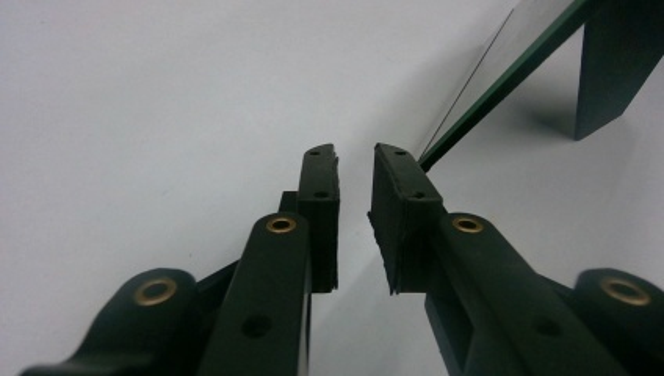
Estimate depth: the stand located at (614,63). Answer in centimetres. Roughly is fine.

15 cm

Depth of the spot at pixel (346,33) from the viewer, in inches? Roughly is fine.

10 in

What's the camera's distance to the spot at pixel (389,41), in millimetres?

243 mm

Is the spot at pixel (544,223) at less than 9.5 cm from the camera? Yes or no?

No

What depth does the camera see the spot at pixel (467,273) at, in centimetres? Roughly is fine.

6 cm

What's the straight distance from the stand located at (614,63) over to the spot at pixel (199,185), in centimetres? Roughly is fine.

20 cm

